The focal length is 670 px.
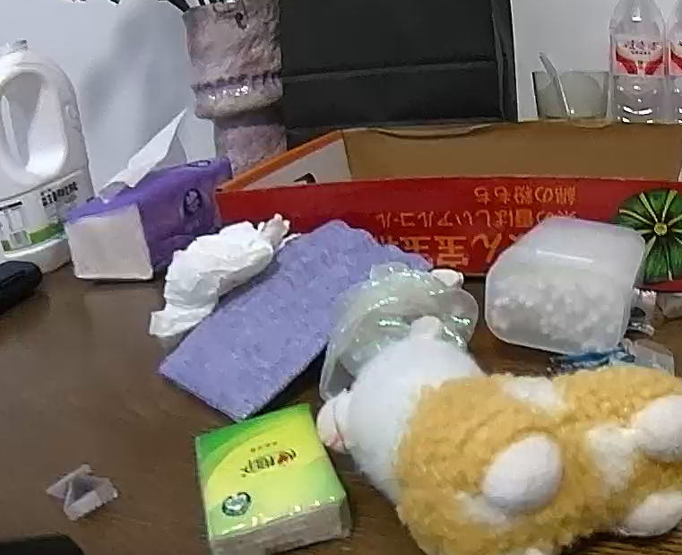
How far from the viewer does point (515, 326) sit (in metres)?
0.297

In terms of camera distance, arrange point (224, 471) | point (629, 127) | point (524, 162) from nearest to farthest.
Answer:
point (224, 471) → point (629, 127) → point (524, 162)

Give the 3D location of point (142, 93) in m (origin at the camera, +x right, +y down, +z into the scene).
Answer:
(-0.326, -0.302, 1.017)

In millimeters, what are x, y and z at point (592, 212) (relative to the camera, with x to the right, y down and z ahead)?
(142, -41, 364)

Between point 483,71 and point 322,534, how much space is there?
567 mm

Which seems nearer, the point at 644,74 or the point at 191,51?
the point at 644,74

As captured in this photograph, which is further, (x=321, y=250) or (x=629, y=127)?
(x=629, y=127)

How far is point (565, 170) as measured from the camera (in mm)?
575

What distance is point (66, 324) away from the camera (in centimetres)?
49.2

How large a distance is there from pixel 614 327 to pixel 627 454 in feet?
0.350

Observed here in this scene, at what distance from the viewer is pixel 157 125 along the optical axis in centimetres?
102.4

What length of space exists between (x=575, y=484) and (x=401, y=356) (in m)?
0.087

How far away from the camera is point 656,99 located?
2.179 feet

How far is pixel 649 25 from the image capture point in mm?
642

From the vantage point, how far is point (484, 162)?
0.607 meters

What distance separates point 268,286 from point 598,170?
33.7cm

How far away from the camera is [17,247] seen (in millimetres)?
637

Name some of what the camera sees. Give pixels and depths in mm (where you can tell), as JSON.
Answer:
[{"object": "purple knit pouch", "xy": [273, 319], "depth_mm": 358}, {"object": "plush sheep", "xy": [526, 463], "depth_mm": 167}, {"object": "small clear packet", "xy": [82, 491]}, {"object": "clear plastic bag", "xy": [392, 312]}, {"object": "crumpled white tissue", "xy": [217, 272], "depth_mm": 371}, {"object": "red cardboard box", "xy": [481, 203], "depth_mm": 390}]
